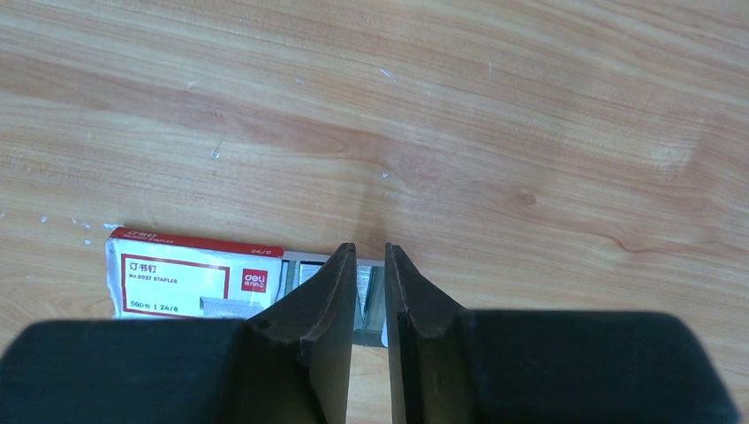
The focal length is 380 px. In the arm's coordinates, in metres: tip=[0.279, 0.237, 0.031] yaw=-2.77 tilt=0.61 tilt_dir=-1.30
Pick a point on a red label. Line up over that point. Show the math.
Red label: pixel (253, 276)
Where the gripper would land: (354, 240)
Gap right in the picture ≈ -0.043 m
Gap up in the picture ≈ -0.010 m
Picture right, in the arm's axes = (cos(yaw), sin(yaw)) = (cos(-2.77), sin(-2.77)) = (-0.932, -0.363)
Picture up, in the arm's axes = (-sin(yaw), cos(yaw)) = (0.363, -0.932)
Move = gap right · picture right + gap up · picture up = -0.043 · (-0.932, -0.363) + (-0.010) · (0.363, -0.932) = (0.036, 0.025) m
Goal = tip + move = (0.279, 0.237) + (0.036, 0.025) = (0.315, 0.262) m
Length of the move = √(0.036² + 0.025²) = 0.044 m
Lined up before moving (within 0.02 m)? 0.044 ≥ 0.02, so no
